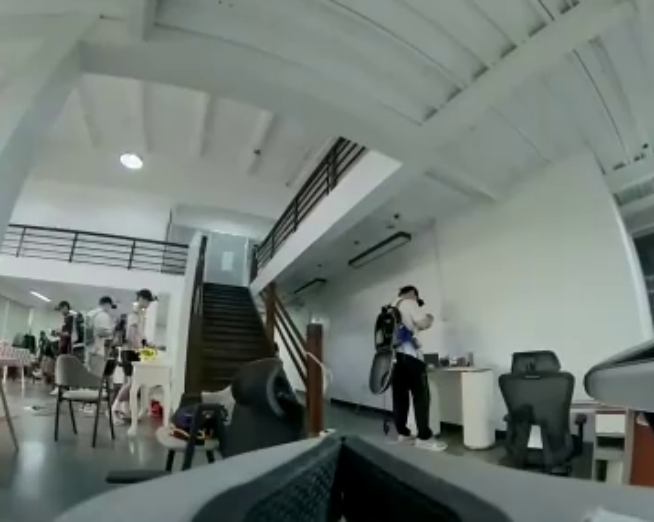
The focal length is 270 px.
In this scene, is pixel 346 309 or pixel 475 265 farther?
pixel 346 309

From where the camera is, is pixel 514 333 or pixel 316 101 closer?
pixel 316 101

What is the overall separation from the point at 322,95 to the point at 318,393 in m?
2.877

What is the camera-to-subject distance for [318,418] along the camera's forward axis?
9.289 ft

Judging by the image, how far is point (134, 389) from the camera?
2.313 m

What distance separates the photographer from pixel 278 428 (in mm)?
708

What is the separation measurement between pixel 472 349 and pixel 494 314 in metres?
0.454

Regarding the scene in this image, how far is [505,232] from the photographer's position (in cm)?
260.1

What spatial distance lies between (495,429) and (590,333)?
130.2cm

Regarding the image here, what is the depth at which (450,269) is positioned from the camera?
3141 millimetres

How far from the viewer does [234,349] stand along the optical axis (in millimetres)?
4286

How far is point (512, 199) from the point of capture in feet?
8.453

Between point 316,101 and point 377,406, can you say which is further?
point 377,406

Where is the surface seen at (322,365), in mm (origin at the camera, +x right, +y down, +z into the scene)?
(-58, 1236, 3085)

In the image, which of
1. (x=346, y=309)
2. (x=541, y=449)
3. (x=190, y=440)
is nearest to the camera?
(x=190, y=440)

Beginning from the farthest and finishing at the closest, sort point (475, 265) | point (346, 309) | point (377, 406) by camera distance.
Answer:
point (346, 309) → point (377, 406) → point (475, 265)

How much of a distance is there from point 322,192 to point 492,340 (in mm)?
2869

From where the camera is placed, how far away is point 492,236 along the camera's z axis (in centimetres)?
273.2

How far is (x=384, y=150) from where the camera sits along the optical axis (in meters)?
2.045

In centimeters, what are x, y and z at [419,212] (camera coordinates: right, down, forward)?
(112.9, -61.6, 332.5)

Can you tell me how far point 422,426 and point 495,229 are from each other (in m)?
2.167

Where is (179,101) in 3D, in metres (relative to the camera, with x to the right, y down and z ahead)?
(-2.745, -3.093, 4.656)

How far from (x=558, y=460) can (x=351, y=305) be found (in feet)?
12.502
